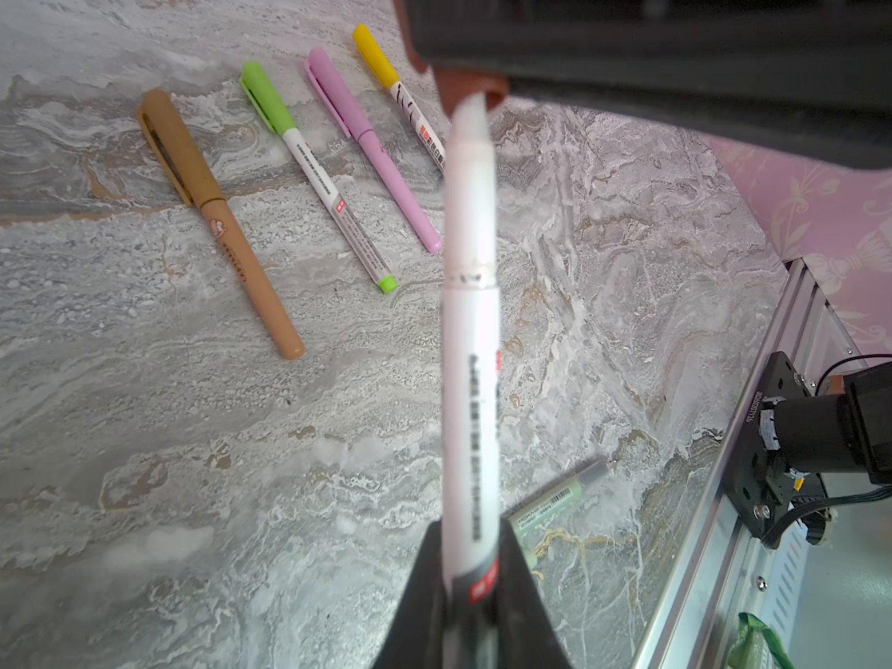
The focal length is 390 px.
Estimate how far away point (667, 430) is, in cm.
31.5
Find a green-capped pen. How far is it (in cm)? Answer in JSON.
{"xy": [257, 86], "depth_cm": 21.4}
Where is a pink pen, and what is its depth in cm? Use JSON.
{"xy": [325, 78], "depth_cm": 23.7}
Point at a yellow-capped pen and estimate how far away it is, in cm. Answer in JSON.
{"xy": [371, 52], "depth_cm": 25.9}
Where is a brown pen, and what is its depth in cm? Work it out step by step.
Pixel: (177, 152)
Edges: (144, 95), (292, 359)
Apparent size = √((292 − 144)² + (359 − 95)²) = 303 px
Actual size ≈ 13.7 cm
Depth = focal length × actual size ÷ apparent size = 390 × 13.7 ÷ 303 = 17.6 cm
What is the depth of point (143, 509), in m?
0.151
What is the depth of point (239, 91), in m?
0.218
